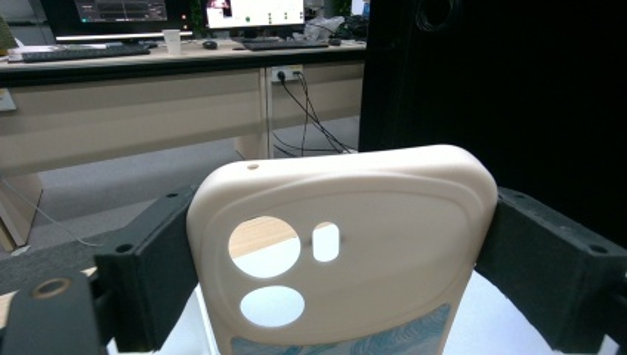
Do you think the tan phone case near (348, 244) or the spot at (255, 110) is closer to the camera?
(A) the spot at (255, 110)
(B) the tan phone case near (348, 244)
B

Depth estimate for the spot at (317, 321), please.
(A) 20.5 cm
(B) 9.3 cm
B

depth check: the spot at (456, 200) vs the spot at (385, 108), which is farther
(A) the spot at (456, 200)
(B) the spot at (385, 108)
B

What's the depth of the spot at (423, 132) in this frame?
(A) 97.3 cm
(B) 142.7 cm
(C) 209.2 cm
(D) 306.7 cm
B

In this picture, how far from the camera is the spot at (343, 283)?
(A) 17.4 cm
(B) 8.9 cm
B

